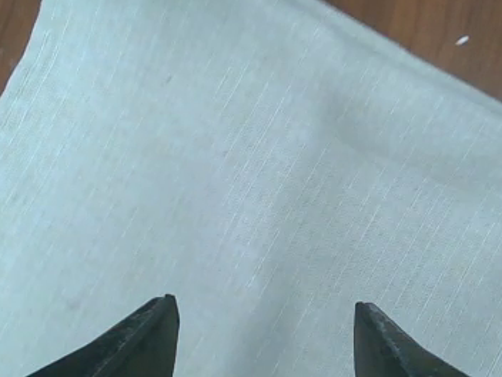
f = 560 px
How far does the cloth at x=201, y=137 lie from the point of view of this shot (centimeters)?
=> 24.1 cm
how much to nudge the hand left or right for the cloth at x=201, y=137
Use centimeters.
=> left by 3.1 cm
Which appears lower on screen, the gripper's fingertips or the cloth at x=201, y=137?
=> the gripper's fingertips
